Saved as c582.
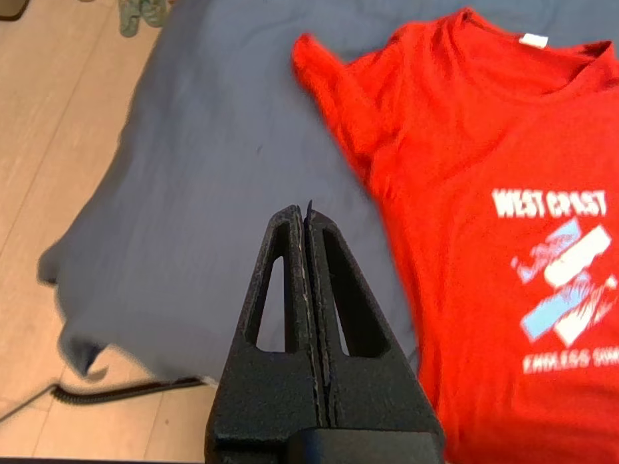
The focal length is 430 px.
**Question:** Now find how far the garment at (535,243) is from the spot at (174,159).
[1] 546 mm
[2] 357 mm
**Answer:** 2

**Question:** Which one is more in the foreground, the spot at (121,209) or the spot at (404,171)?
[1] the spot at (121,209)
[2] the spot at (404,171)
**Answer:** 1

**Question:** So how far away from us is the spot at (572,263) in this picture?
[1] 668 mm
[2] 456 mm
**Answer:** 2

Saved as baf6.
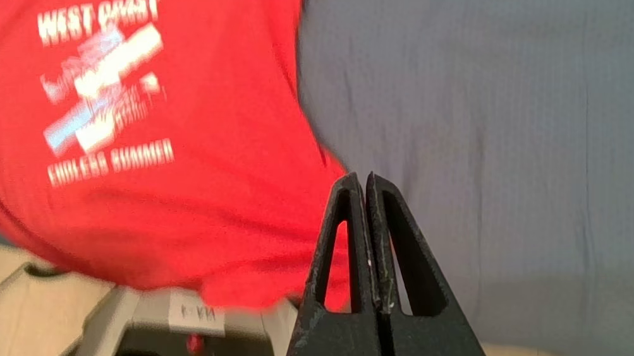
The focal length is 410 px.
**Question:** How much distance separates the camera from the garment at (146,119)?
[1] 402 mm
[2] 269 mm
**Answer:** 1

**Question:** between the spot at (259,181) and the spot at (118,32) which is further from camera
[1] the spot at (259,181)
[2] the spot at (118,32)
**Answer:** 2

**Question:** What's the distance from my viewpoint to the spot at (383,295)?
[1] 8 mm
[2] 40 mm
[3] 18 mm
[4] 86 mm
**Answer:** 4

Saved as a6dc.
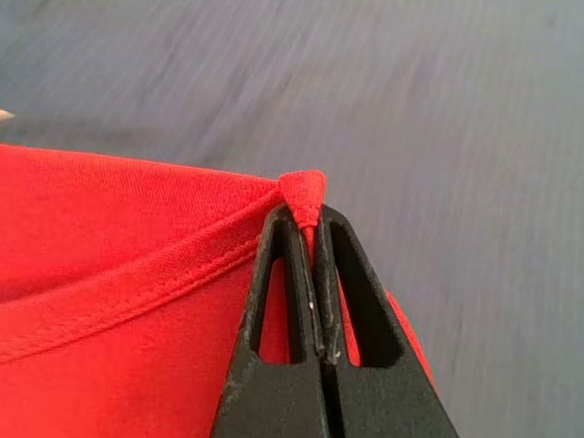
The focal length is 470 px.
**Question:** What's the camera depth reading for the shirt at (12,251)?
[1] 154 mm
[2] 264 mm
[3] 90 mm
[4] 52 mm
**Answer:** 1

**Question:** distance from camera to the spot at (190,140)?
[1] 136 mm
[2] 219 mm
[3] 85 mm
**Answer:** 2

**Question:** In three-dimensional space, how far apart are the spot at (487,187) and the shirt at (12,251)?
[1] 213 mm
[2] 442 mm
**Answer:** 1

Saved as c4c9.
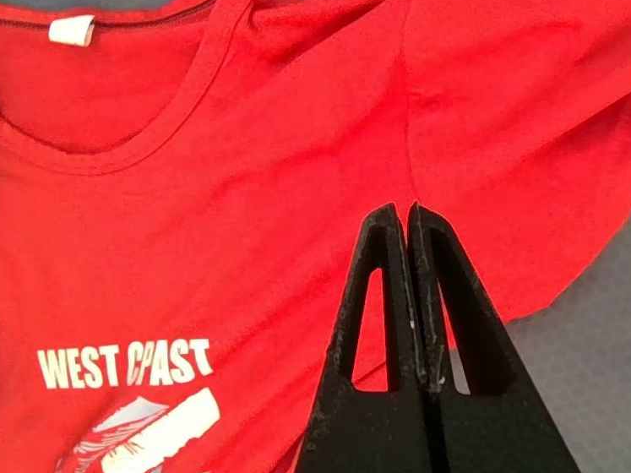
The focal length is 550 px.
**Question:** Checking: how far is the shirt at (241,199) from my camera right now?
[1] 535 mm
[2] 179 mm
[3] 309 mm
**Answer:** 3

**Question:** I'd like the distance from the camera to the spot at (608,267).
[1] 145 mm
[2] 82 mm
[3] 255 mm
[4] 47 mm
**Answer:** 3

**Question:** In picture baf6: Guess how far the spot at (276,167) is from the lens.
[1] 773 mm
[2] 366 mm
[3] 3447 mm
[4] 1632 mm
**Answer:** 2

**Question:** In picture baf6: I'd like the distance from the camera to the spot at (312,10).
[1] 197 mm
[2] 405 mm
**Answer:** 2

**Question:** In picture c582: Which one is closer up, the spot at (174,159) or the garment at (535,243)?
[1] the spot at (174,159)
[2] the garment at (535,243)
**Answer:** 1

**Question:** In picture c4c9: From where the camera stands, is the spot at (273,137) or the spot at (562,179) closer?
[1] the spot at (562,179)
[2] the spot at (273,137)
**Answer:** 1

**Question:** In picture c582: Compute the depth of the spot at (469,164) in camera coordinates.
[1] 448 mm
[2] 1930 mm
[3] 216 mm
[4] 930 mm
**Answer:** 1

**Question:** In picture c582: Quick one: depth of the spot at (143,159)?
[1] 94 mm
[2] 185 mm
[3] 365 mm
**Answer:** 3

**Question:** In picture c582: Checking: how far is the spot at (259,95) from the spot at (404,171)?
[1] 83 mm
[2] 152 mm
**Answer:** 2

